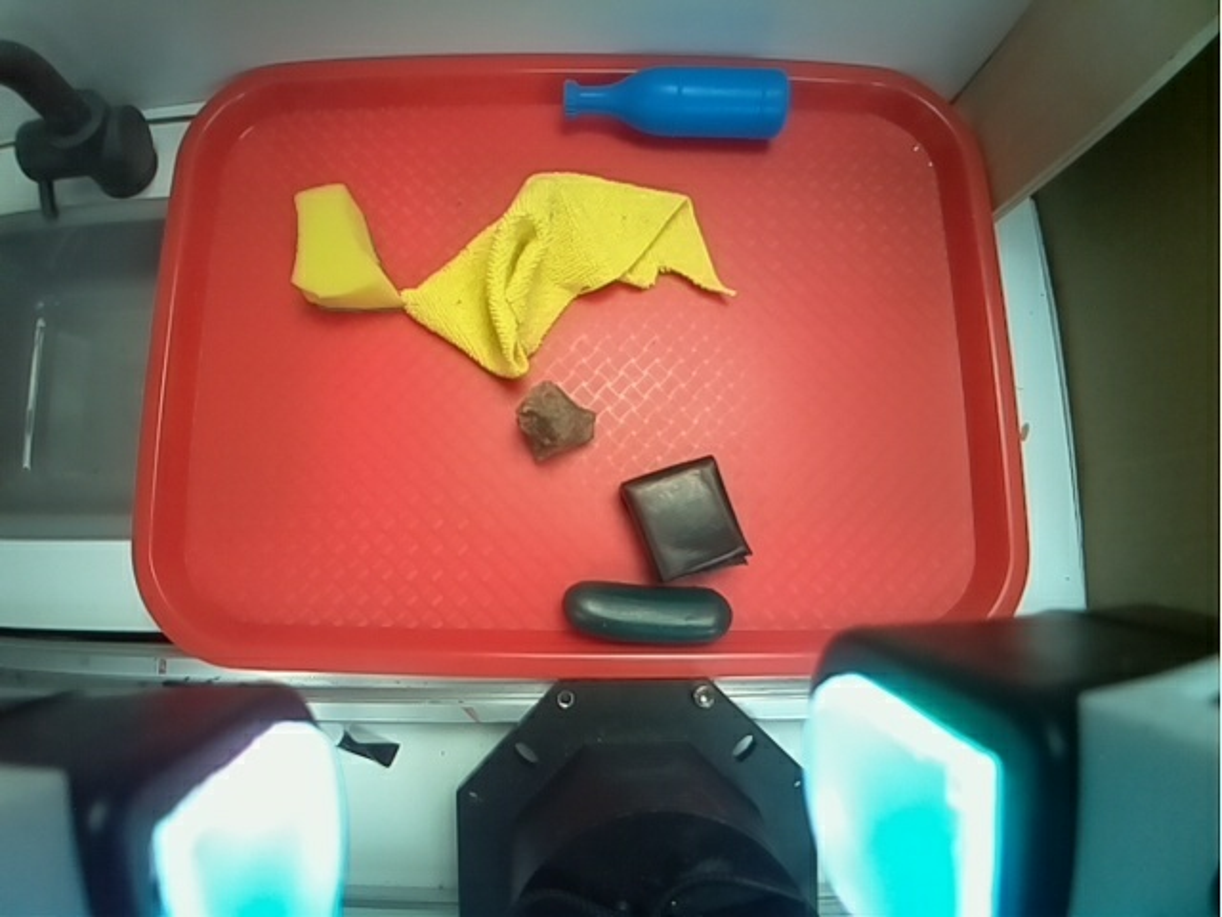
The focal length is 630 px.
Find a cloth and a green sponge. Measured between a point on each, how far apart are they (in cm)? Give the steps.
Cloth: at (552, 258), depth ~ 33.6 cm
Green sponge: at (335, 255), depth ~ 33.1 cm
Gap across the image ~ 11.6 cm
Depth gap = 33.6 - 33.1 = 0.5 cm
Straight-line distance = sqrt(gap across the image**2 + depth gap**2) = sqrt(11.6**2 + 0.5**2) = 11.6 cm
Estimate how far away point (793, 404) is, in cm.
34.0
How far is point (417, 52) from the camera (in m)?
0.346
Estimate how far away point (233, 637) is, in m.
0.310
